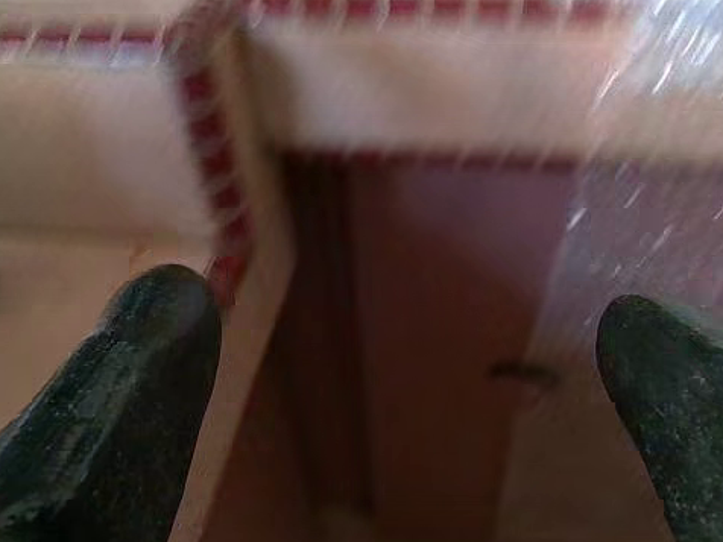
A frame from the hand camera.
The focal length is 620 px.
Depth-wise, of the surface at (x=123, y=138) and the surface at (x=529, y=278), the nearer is the surface at (x=123, y=138).
